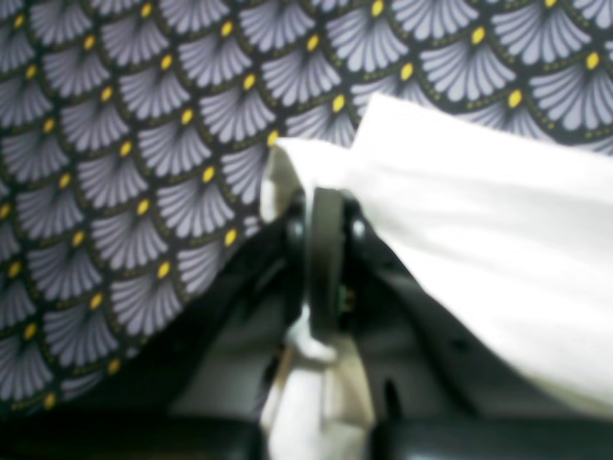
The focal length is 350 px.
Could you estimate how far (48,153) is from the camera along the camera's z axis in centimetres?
14.9

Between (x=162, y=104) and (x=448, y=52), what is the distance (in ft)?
0.363

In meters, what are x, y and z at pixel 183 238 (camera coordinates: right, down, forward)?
(-0.045, 0.003, 0.128)

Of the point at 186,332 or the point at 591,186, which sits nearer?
the point at 186,332

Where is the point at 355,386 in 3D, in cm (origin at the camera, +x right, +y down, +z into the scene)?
(1.5, 4.7, 10.3)

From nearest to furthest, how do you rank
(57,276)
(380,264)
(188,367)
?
(188,367) → (380,264) → (57,276)

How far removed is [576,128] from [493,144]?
1.08 inches

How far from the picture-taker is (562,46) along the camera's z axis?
0.374 ft

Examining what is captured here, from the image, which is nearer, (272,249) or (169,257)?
(272,249)

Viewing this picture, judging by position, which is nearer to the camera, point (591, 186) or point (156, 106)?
point (591, 186)

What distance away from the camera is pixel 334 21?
13.3 centimetres

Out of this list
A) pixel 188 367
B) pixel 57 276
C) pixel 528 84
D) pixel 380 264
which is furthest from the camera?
pixel 57 276

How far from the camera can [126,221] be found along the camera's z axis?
135 millimetres

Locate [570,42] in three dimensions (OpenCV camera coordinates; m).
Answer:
(0.089, -0.063, 0.114)

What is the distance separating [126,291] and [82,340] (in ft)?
0.080

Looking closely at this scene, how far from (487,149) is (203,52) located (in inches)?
4.51

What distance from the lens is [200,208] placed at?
129mm

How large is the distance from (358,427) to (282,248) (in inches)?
2.35

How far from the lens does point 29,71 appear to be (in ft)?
0.524

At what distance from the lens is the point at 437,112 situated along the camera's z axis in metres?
0.118

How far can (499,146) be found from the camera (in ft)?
0.359

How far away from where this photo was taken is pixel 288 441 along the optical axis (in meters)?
0.106

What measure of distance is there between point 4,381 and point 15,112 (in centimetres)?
11.4
